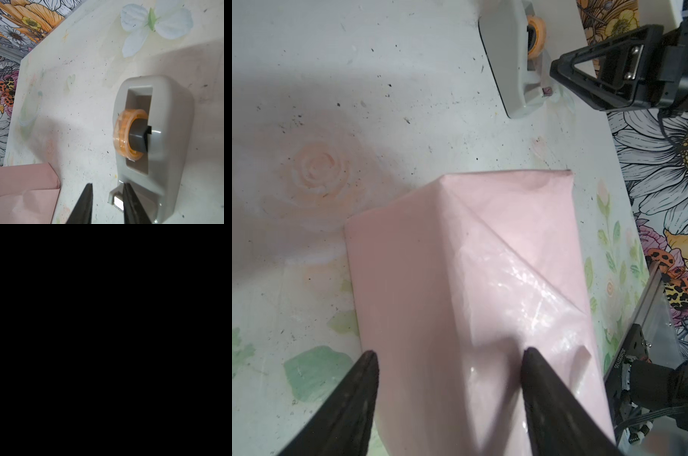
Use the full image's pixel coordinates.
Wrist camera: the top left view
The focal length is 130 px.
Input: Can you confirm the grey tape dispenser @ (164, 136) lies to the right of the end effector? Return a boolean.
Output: true
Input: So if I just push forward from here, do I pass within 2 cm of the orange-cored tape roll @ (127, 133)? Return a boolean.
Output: false
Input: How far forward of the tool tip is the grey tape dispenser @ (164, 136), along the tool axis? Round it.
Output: 1 cm
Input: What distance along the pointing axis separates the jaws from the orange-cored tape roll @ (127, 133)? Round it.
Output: 2 cm
